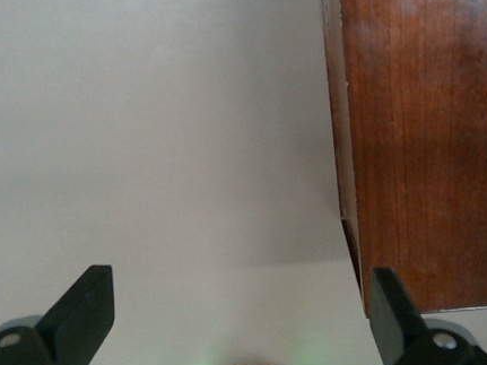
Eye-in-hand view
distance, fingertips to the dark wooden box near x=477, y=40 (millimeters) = 297
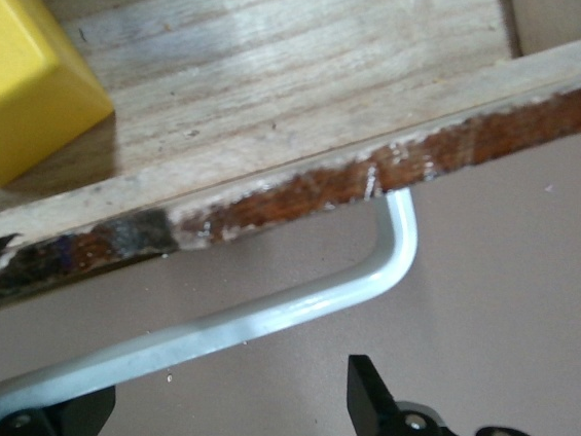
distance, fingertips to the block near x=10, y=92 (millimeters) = 128
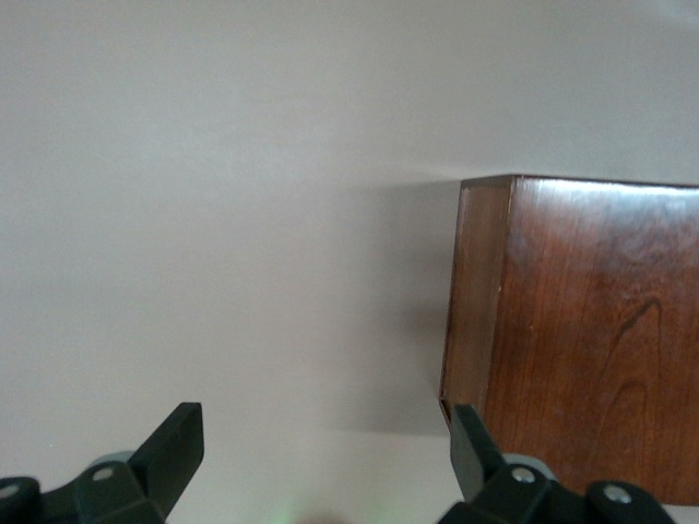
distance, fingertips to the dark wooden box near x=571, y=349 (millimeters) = 357
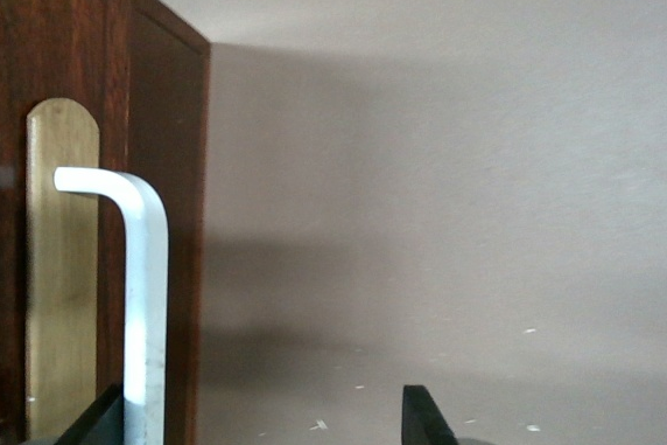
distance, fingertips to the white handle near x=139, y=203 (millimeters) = 87
